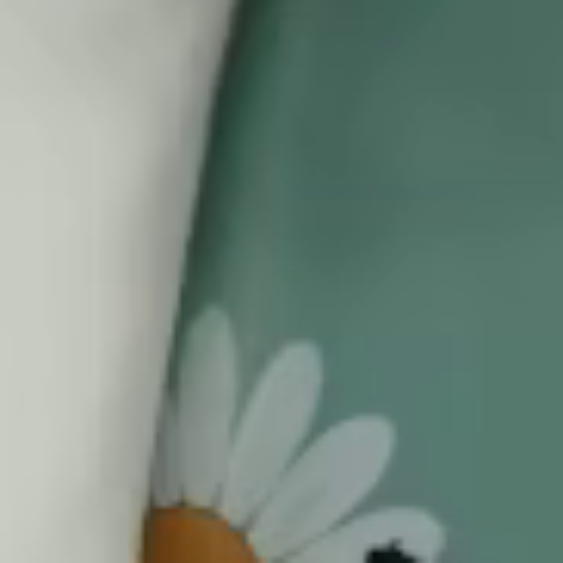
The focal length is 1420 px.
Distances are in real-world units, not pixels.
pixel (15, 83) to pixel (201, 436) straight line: 8.2cm
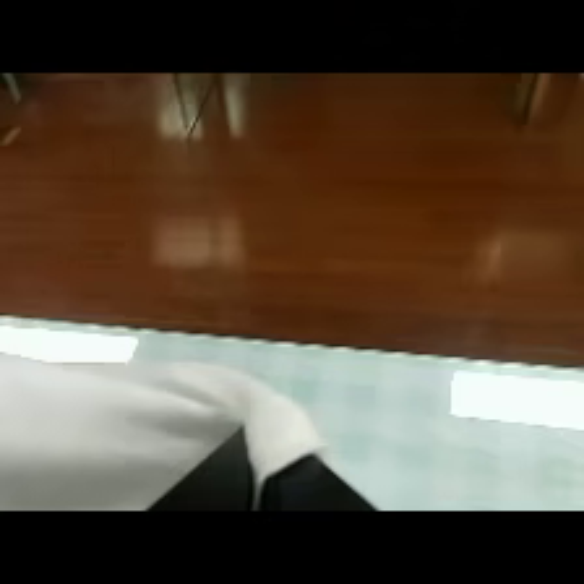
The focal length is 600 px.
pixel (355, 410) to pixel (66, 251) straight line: 139.9cm
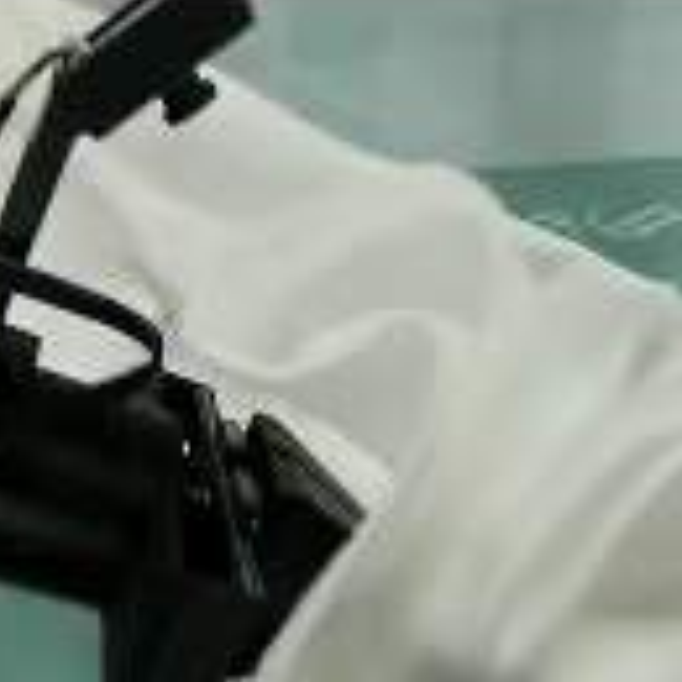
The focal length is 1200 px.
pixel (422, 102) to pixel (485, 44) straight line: 2.7cm
